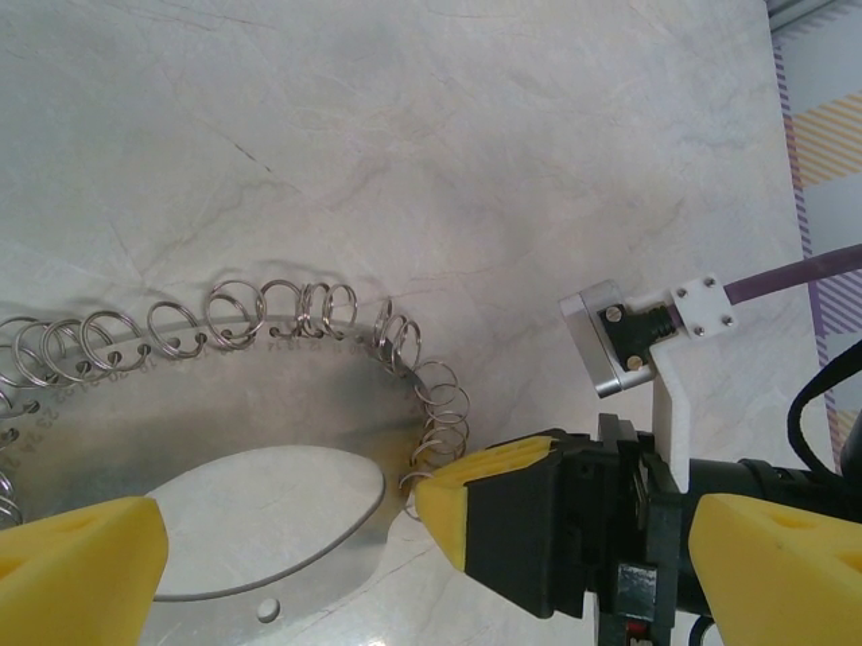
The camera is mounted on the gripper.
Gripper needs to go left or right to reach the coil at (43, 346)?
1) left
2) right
1
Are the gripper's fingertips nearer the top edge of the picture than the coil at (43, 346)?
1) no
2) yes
1
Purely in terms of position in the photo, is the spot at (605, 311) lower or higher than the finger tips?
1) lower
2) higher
2
